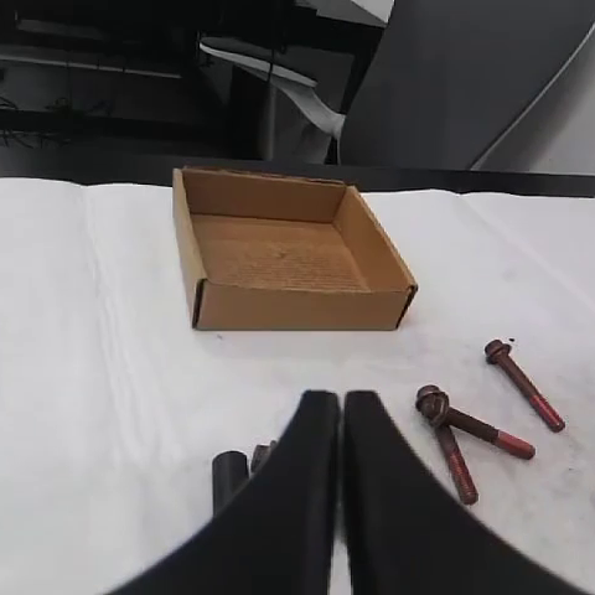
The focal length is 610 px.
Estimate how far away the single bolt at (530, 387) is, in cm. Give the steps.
True span ≈ 7.2 cm
Edge pixels: (488, 343), (564, 424)
Span in the image = √((564 − 488)² + (424 − 343)²) = 111 px
Distance from the camera = focal length × true span ÷ span in the image = 610 × 7.2 ÷ 111 = 39.6 cm
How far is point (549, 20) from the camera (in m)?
0.945
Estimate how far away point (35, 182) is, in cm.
49.7
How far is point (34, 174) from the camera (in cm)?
51.1
